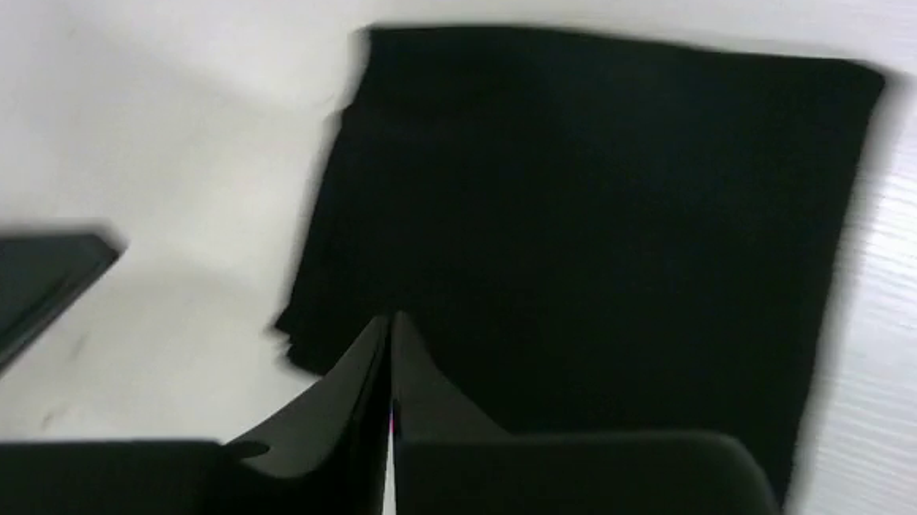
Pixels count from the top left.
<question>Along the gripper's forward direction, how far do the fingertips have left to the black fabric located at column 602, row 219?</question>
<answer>~9.0cm</answer>
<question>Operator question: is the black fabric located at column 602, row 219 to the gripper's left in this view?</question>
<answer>No</answer>
